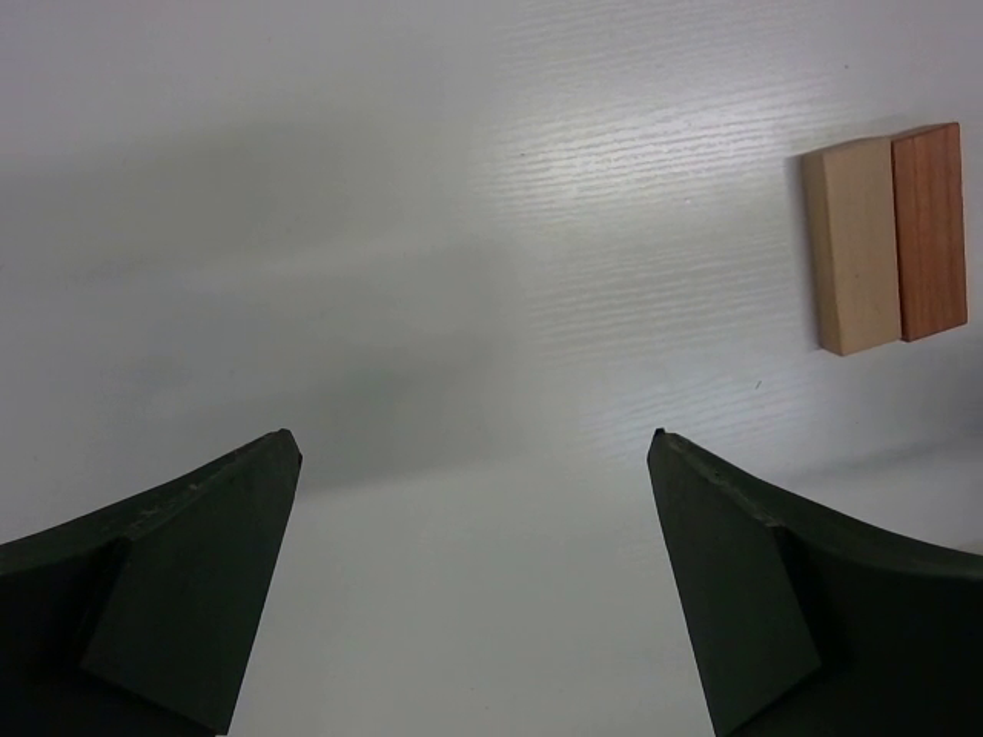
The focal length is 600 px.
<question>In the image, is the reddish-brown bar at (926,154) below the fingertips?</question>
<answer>no</answer>
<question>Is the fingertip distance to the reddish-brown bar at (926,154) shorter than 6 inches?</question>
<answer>no</answer>
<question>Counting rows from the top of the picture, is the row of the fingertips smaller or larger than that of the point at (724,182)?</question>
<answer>larger</answer>
